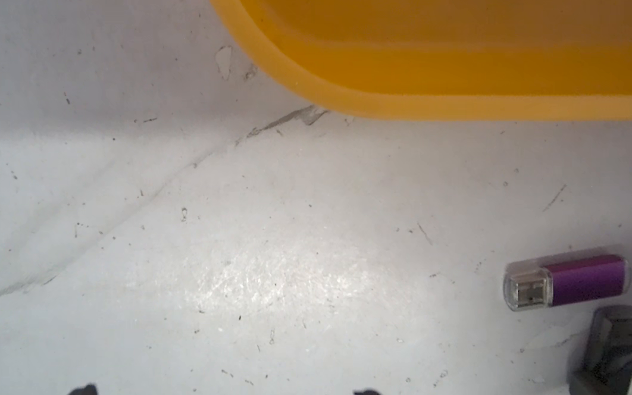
Question: Looking at this photo, what's the depth of point column 134, row 388? Answer in cm. Don't use digits.
Answer: eighteen centimetres

Question: Quick one: depth of point column 485, row 357? Answer in cm. Don't use digits.
Answer: twenty-one centimetres

Question: By how much does the camera's distance to point column 272, row 111 exceed its distance to point column 339, row 100? Answer in cm. Don't use digits.
Answer: six centimetres

Question: Determine whether point column 459, row 260 is positioned at a distance of less than 38 centimetres from the camera.
Answer: yes

